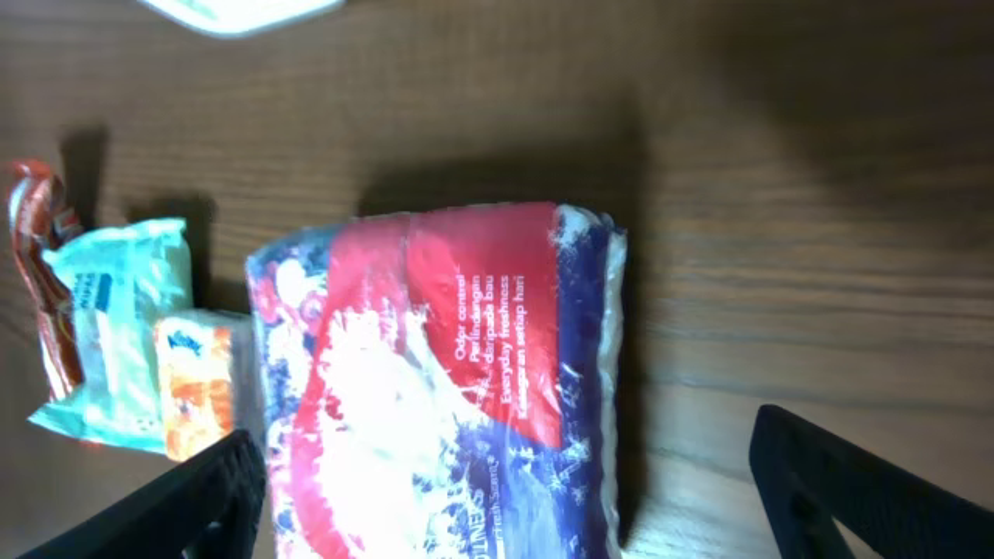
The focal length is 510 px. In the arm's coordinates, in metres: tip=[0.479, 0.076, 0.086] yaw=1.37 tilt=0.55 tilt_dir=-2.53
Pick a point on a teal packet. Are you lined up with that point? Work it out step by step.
Teal packet: at (121, 264)
Where the gripper would land: (557, 400)
Offset right in the picture ≈ -0.223 m
Offset up in the picture ≈ 0.030 m
Picture right, in the arm's axes = (cos(yaw), sin(yaw)) = (cos(1.37), sin(1.37)) = (0.199, 0.980)
Picture up, in the arm's axes = (-sin(yaw), cos(yaw)) = (-0.980, 0.199)
Move = offset right × picture right + offset up × picture up = -0.223 × (0.199, 0.980) + 0.030 × (-0.980, 0.199) = (-0.074, -0.213) m
New position = tip + move = (0.479, 0.076) + (-0.074, -0.213) = (0.405, -0.137) m
Length of the move = √((-0.074)² + (-0.213)²) = 0.225 m
Lined up (within 0.02 m)? 0.225 ≥ 0.02, so no
